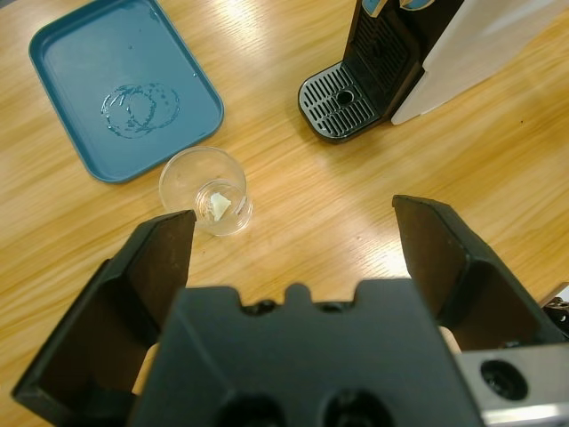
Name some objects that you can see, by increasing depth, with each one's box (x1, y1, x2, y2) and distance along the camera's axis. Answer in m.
1. black coffee machine: [299, 0, 569, 143]; 0.228 m
2. white paper piece: [210, 192, 231, 222]; 0.305 m
3. clear glass cup: [159, 147, 252, 236]; 0.308 m
4. blue tray: [29, 0, 223, 182]; 0.317 m

